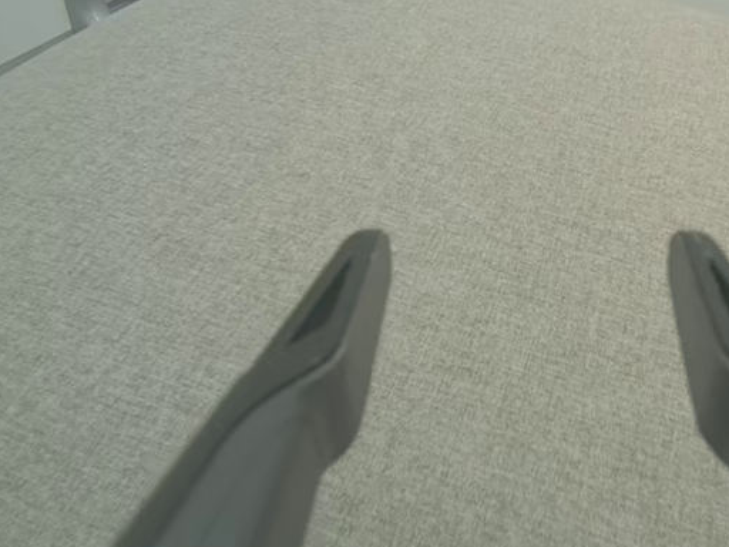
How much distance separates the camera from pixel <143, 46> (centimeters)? approximately 34.0 centimeters
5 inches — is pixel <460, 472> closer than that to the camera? no
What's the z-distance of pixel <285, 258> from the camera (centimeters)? approximately 24.2 centimeters
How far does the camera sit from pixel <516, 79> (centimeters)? approximately 32.0 centimeters
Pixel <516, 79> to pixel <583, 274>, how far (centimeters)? approximately 12.6 centimeters
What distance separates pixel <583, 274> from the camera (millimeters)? approximately 234 millimeters
